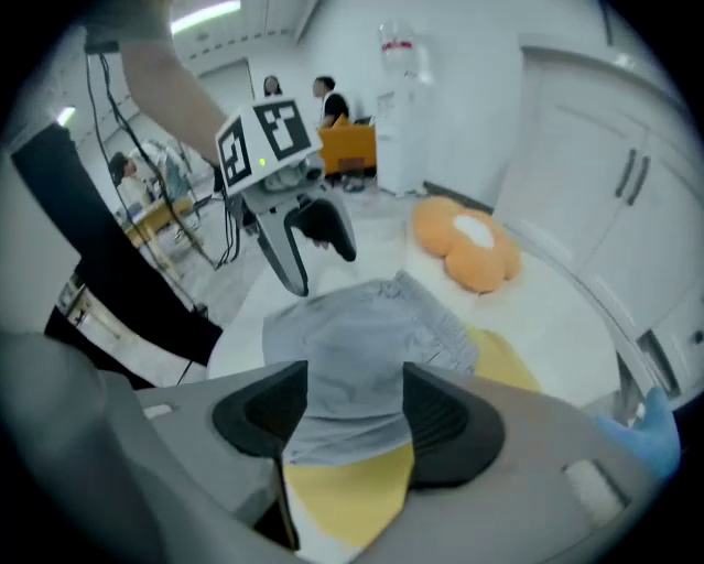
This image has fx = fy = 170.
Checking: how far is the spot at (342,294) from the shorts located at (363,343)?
approx. 0.096 m
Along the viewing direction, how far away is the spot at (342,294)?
approx. 0.275 m
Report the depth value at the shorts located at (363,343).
approx. 0.205 m
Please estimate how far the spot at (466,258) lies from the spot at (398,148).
approx. 1.113 m
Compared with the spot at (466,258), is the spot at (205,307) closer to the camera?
nope
